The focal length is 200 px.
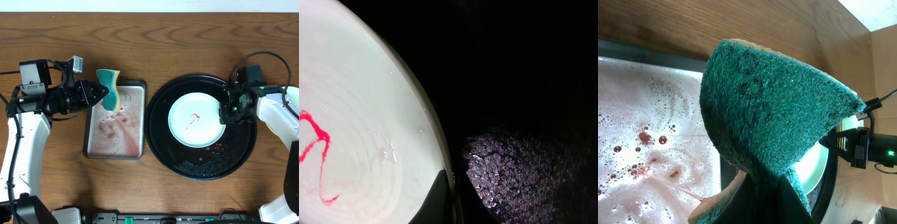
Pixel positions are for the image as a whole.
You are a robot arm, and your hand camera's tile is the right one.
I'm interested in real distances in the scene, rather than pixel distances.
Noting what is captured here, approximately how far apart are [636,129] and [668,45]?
0.111 metres

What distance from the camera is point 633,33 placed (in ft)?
0.777

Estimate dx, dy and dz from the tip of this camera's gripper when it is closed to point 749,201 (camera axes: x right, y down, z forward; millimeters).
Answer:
(-7, -4, -27)

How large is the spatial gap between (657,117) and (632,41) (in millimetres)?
89

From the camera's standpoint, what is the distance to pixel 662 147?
0.238 m

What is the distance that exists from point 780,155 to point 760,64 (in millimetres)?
37

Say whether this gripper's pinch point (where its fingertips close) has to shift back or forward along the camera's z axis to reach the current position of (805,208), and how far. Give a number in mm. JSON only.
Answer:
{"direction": "back", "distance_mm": 34}

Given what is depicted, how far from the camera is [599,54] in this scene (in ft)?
0.668

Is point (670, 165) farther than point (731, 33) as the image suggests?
No

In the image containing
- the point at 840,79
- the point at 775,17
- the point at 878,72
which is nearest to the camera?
the point at 775,17

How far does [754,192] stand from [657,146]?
18.8cm

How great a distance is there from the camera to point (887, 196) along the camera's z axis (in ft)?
2.815

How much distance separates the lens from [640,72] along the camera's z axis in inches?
8.98

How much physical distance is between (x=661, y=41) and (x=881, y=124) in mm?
964

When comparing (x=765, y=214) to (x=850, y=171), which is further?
(x=850, y=171)

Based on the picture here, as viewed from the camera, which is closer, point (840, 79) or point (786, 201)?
point (786, 201)

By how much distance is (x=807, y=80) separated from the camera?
79mm

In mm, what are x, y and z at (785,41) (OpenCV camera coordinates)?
(84, -152, 432)

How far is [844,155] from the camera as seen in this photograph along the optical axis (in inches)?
15.42

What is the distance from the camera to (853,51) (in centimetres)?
71.9

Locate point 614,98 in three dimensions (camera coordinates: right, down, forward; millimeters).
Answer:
(-131, -13, 211)

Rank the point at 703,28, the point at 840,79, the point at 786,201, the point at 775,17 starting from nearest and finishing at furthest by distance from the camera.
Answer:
1. the point at 786,201
2. the point at 703,28
3. the point at 775,17
4. the point at 840,79

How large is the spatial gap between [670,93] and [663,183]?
0.337ft

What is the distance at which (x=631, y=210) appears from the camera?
213 mm

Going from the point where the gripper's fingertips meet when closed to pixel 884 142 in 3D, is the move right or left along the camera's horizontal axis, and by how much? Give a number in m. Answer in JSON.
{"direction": "right", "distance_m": 0.245}

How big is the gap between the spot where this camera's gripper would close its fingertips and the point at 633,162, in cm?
17.5

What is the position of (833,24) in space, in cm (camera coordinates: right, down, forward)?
(27.4, -28.0, 61.7)
